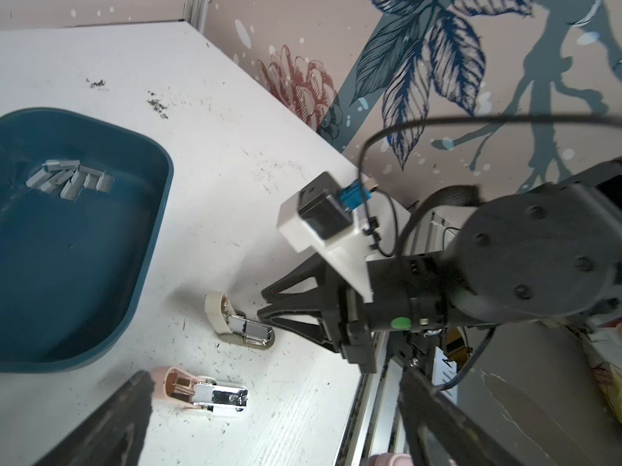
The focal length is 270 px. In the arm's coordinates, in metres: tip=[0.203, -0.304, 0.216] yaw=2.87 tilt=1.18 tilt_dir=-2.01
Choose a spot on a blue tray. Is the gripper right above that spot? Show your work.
Blue tray: at (23, 268)
Where the gripper would land: (185, 432)
Error right in the image ≈ -0.176 m
Error up in the image ≈ 0.116 m
Image right, in the arm's axes = (cos(yaw), sin(yaw)) = (cos(2.87), sin(2.87)) = (-0.963, 0.268)
Image up, in the arm's axes = (-sin(yaw), cos(yaw)) = (-0.268, -0.963)
Move = error right × image right + error up × image up = -0.176 × (-0.963, 0.268) + 0.116 × (-0.268, -0.963) = (0.138, -0.159) m
Target = tip + move = (0.203, -0.304) + (0.138, -0.159) = (0.341, -0.463) m
Length of the move = √(0.138² + (-0.159)²) = 0.211 m
Lined up (within 0.02 m)? 0.211 ≥ 0.02, so no
